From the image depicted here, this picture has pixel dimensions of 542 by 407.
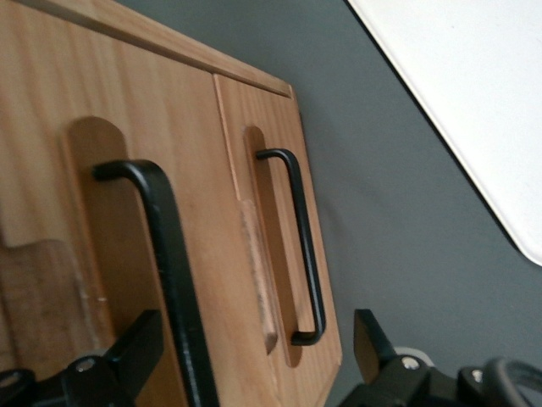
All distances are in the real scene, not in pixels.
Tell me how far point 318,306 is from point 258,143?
14.6 centimetres

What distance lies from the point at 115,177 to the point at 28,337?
6.2 centimetres

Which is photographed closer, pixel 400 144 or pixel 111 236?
pixel 111 236

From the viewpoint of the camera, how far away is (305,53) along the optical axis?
363mm

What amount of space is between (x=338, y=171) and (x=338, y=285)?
0.445 feet

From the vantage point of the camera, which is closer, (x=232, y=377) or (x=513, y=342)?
(x=232, y=377)

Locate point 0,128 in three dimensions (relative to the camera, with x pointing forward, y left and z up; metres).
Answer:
(0.109, 0.093, 0.026)

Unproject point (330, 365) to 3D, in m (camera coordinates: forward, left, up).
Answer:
(0.357, -0.062, -0.177)

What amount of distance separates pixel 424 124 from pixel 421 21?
0.319ft

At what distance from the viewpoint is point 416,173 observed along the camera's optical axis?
33.6 cm

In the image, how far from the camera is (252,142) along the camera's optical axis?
0.264 meters

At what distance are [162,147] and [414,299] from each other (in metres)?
0.312

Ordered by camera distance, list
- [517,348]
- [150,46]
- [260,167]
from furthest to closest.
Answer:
[517,348], [260,167], [150,46]

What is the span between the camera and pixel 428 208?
13.23 inches

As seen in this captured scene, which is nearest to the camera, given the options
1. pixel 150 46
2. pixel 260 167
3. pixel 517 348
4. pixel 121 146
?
pixel 121 146

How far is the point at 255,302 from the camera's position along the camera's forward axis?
0.236 metres

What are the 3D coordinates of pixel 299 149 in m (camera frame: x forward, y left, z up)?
(0.358, -0.027, 0.059)

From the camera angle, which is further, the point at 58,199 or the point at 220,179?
the point at 220,179

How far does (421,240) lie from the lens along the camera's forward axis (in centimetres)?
34.4

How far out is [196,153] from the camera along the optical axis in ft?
0.657

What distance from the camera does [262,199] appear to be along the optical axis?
265mm

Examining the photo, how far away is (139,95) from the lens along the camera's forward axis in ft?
0.540
